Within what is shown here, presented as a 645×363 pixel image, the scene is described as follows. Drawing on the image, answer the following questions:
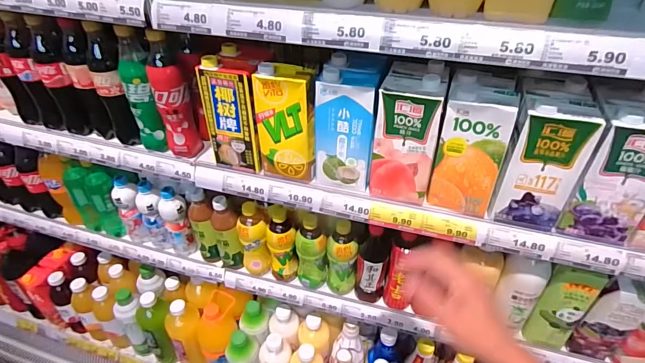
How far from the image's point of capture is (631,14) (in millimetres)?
476

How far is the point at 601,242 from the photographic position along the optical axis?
56.2 centimetres

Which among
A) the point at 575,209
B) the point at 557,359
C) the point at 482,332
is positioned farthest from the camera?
the point at 557,359

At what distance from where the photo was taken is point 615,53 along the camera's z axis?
40.8cm

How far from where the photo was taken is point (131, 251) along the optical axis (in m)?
0.968

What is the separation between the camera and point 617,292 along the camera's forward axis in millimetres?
629

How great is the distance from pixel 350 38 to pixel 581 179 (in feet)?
1.209

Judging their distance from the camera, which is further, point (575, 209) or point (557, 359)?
point (557, 359)

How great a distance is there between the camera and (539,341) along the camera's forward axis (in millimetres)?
758

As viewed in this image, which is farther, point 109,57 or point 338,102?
point 109,57

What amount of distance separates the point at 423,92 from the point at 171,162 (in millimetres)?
483

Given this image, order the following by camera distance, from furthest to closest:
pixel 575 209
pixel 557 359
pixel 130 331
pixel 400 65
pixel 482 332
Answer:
pixel 130 331 → pixel 557 359 → pixel 400 65 → pixel 575 209 → pixel 482 332

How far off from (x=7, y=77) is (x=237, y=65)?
492 mm

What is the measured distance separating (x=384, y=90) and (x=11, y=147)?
35.26 inches

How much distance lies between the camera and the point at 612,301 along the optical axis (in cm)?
63.9

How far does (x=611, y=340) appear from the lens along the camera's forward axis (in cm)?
68.6

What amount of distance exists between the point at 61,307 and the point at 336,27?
1172 millimetres

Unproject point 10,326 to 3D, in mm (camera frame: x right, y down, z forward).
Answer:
(-1034, 481, 1258)

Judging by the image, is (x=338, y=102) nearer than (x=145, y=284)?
Yes

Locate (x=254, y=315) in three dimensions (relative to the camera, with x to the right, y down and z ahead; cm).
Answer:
(-18.1, 35.9, 101.2)

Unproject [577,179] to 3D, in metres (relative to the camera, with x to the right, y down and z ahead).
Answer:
(0.351, -0.003, 0.523)

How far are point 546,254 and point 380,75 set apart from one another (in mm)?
379

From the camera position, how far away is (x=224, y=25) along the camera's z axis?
1.717 ft
